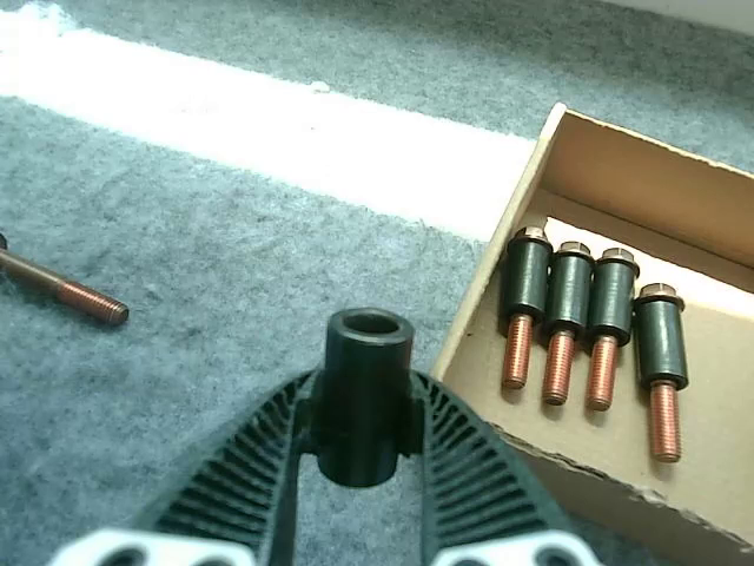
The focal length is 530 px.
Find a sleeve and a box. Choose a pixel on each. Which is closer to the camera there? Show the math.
Sleeve: at (368, 347), depth ≈ 11.1 cm
Box: at (624, 165), depth ≈ 24.9 cm
Depths: 11.1 < 24.9
Answer: sleeve
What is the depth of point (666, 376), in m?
0.210
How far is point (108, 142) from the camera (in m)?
0.274
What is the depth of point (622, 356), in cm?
22.9
